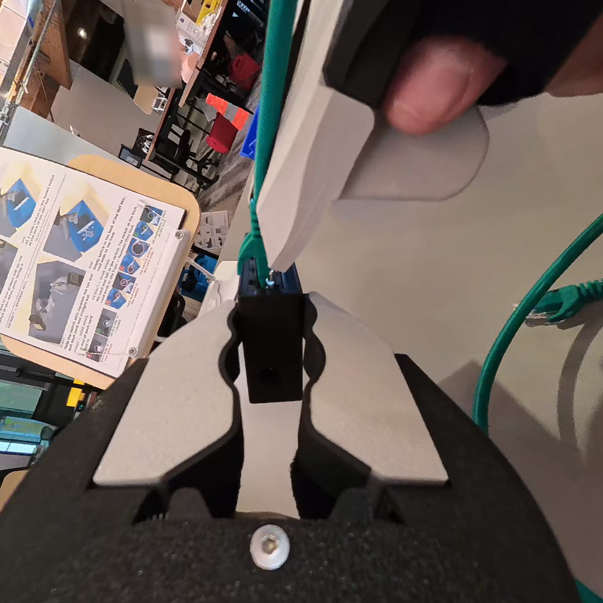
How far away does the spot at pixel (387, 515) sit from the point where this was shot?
2.4 inches.

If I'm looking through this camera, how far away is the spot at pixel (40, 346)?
18.5 inches.

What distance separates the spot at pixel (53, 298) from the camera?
18.8 inches.

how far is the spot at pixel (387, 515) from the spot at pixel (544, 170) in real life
9.7 inches.

